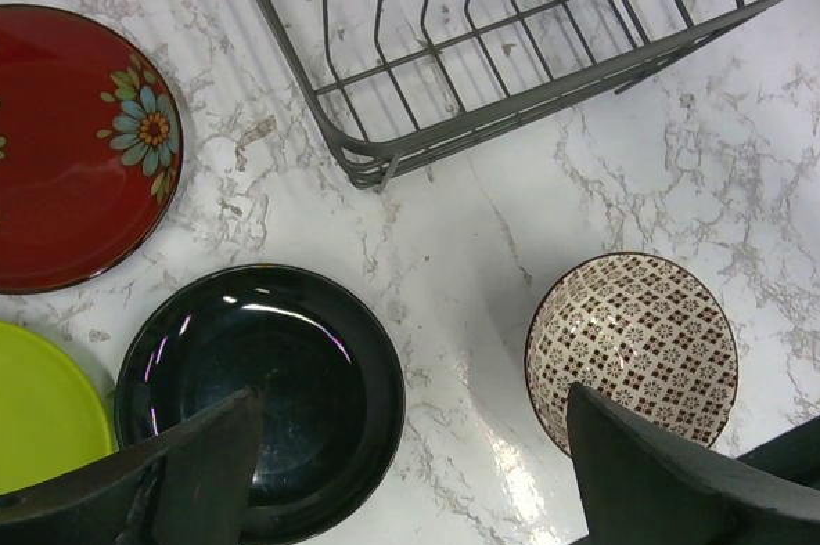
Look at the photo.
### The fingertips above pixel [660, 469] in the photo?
yes

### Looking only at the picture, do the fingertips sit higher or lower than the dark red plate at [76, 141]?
lower

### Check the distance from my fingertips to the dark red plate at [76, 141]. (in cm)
27.3

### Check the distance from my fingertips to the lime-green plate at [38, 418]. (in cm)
24.3

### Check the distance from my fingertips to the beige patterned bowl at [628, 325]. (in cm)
21.2

